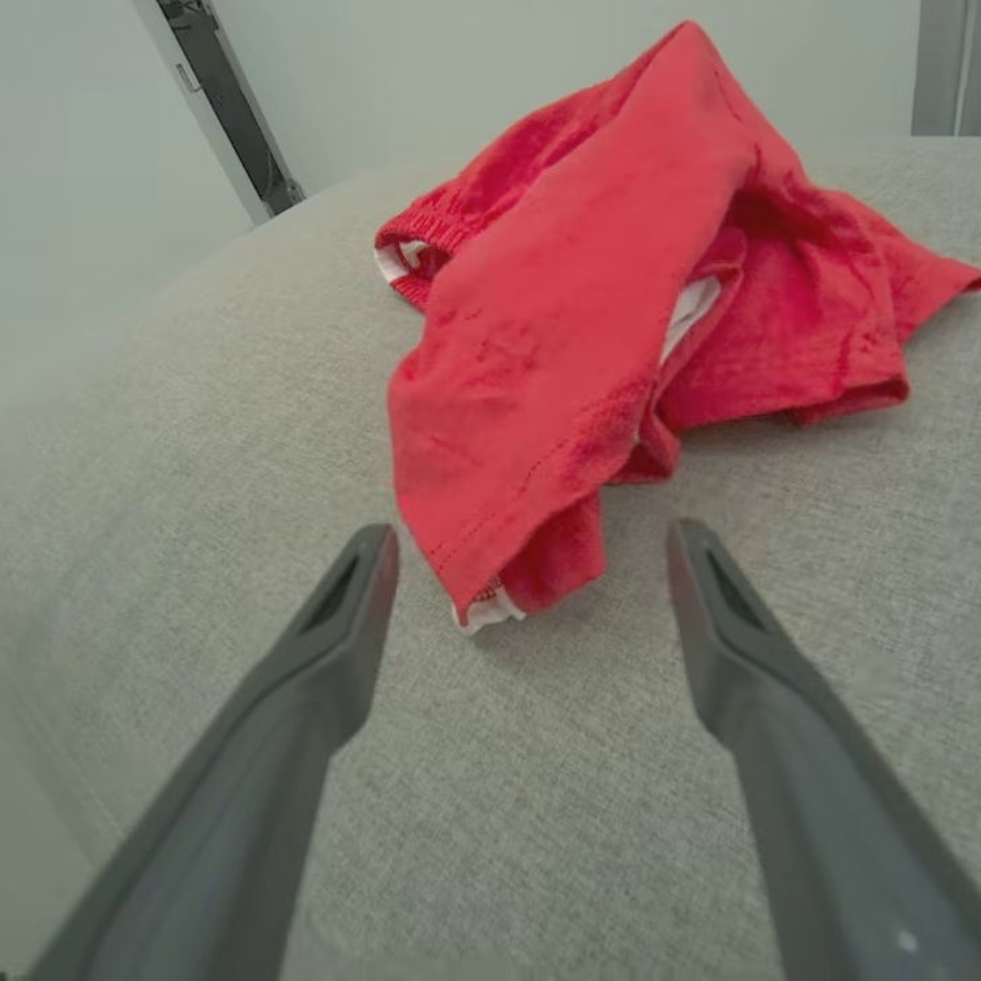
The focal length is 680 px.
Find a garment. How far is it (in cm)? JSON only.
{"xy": [586, 339], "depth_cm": 16.5}
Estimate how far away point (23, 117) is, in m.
0.757
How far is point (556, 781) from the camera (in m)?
0.166
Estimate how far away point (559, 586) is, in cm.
16.5
